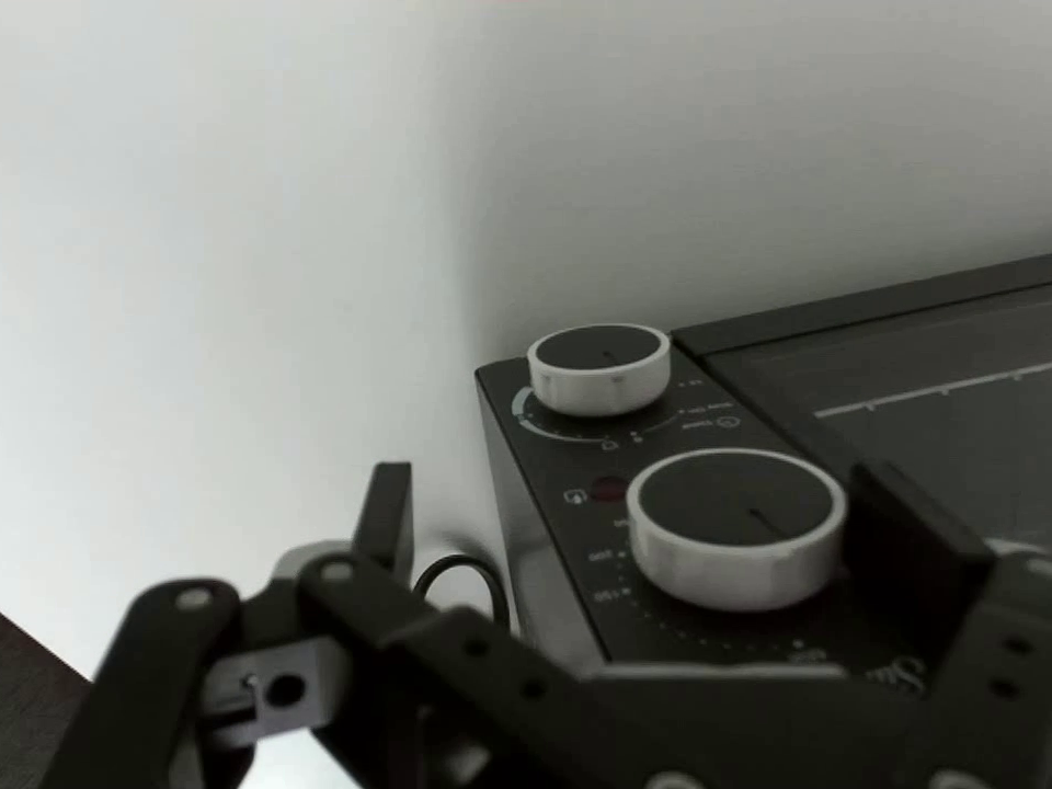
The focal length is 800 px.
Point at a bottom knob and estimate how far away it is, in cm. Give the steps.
Position in the image: (599, 385)
Edges: (528, 370), (671, 370)
Size in pixels = 671 - 528 = 143 px
True size ≈ 4.1 cm
Distance = focal length * true size / size in pixels = 800 * 4.1 / 143 = 22.9 cm
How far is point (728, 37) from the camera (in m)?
0.289
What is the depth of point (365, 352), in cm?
30.5
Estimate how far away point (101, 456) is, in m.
0.302
